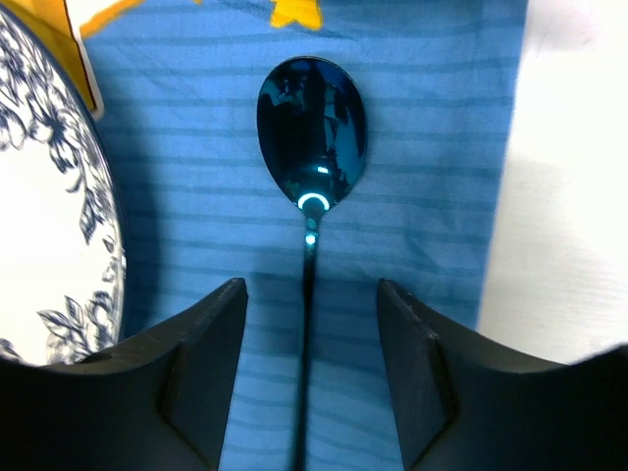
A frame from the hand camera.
**Question:** Which is farther away in this picture, the bowl @ [312, 137] or point [311, 268]?
**Answer:** Point [311, 268].

**Question:** distance camera point [177, 241]
A rough figure will do.
**Answer:** About 6 inches.

**Question:** Let me know the depth of point [356, 179]. A rough figure will do.
**Answer:** About 5 inches.

**Question:** Quick check: how far is point [311, 268] from the bowl @ [312, 137]? A rough figure will do.
**Answer:** About 2 inches.

